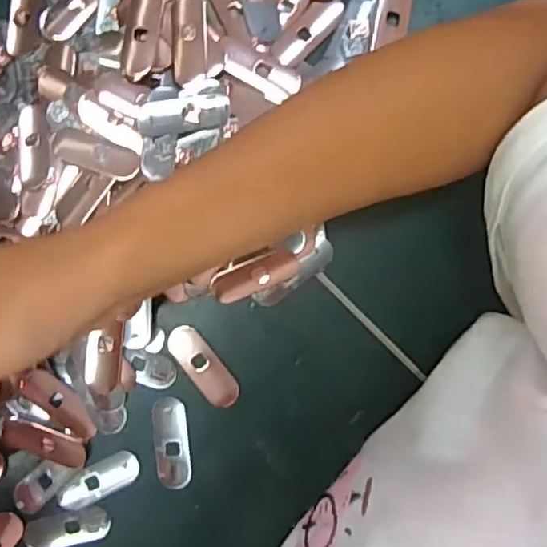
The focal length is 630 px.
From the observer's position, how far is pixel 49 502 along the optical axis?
0.338 metres

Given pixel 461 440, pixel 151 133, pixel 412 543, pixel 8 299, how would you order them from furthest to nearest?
pixel 151 133
pixel 461 440
pixel 412 543
pixel 8 299

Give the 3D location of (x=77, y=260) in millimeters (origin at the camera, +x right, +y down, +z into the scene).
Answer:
(-75, -5, 230)

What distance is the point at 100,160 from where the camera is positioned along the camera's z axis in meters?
0.333

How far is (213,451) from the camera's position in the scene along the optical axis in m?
0.348

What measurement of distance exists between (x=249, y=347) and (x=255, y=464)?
0.066 meters

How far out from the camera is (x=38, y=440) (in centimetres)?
34.0

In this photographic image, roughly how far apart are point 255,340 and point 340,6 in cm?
19.1

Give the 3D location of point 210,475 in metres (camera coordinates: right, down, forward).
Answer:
(-0.036, 0.113, 0.348)

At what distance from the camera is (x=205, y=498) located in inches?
13.71

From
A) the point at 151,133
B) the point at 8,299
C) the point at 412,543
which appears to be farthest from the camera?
the point at 151,133

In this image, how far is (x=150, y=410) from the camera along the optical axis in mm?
346

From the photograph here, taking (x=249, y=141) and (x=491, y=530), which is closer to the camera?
(x=491, y=530)

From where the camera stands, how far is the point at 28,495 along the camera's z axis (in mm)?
337

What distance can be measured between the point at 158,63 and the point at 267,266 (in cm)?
12.6

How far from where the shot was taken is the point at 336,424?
0.356m

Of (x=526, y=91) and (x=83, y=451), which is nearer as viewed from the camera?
(x=526, y=91)

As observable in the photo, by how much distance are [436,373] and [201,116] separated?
0.176 metres

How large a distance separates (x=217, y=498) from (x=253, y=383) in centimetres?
6.8

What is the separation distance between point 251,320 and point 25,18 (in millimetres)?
215

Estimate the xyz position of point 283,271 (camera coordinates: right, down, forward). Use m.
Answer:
(0.004, -0.001, 0.349)

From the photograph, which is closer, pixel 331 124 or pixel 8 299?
pixel 8 299

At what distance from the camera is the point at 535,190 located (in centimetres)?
26.9
